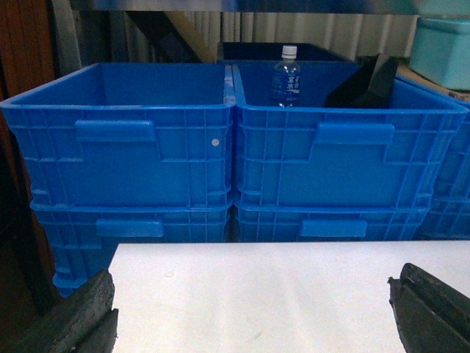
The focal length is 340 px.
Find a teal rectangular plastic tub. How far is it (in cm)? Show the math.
Position in the image: (133, 134)
Endpoints: (13, 133), (230, 136)
Size in the image = sqrt((230 - 13)^2 + (136 - 133)^2) = 217 px
True size ≈ 29.4 cm
Depth = focal length * true size / size in the image = 340 * 29.4 / 217 = 46.1 cm
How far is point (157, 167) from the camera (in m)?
0.48
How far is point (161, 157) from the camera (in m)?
0.47
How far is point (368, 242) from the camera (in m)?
0.54
